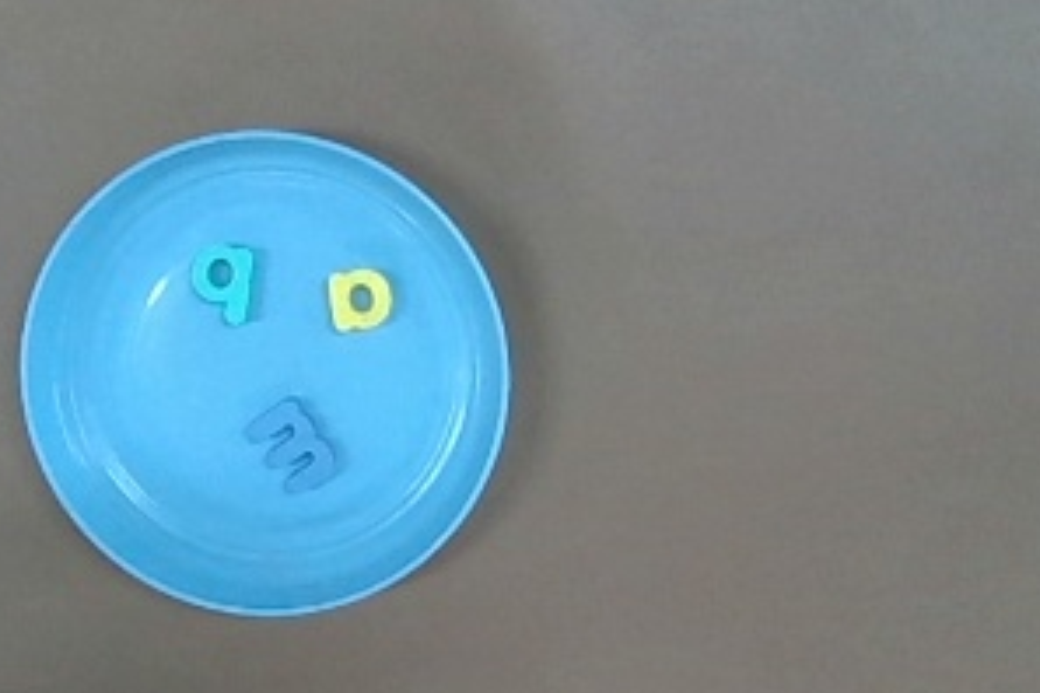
1. Range to the blue plate? I need it in millimetres.
About 566 mm
2. will need to grip the blue plate, how wide is it
I need it in millimetres.
About 198 mm
